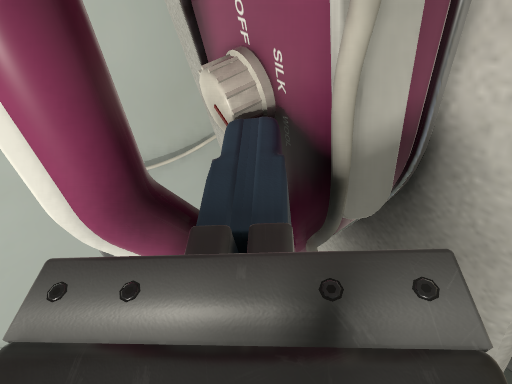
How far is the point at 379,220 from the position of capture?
0.192m

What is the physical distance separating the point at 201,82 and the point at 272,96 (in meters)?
0.032

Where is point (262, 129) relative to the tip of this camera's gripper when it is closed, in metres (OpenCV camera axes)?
(0.001, -0.006, -0.021)

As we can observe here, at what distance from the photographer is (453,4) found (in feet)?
0.302

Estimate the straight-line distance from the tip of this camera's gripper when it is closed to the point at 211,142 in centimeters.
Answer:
45.2

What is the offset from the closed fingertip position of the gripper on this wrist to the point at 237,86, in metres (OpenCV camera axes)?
(-0.008, -0.024, -0.015)

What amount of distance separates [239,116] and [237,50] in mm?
26

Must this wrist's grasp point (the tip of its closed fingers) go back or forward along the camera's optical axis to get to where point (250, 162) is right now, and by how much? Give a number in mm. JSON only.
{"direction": "back", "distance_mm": 31}

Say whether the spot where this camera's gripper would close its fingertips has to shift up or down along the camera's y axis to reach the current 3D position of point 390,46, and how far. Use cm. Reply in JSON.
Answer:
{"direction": "up", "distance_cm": 2.3}

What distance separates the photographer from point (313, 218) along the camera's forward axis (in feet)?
0.492

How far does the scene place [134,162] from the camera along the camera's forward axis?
112 mm

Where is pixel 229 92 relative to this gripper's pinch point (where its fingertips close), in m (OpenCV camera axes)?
(-0.011, -0.021, -0.016)

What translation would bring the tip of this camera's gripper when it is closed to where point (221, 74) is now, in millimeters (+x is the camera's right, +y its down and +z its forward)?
(-14, -29, -14)

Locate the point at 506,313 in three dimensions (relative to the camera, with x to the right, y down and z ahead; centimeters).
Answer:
(11.8, 5.7, 14.4)

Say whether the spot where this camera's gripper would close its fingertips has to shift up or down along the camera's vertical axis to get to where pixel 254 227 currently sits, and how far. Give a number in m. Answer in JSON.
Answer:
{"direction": "down", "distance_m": 0.025}

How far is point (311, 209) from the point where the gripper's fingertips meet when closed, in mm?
39

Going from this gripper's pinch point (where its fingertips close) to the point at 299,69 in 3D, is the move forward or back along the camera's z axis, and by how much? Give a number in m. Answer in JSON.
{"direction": "back", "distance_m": 0.031}

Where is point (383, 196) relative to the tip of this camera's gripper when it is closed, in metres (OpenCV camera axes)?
(0.054, 0.018, 0.002)

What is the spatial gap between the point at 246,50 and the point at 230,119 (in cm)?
2.7

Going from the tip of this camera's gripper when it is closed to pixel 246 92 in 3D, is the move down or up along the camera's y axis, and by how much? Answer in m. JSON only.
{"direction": "up", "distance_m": 0.022}
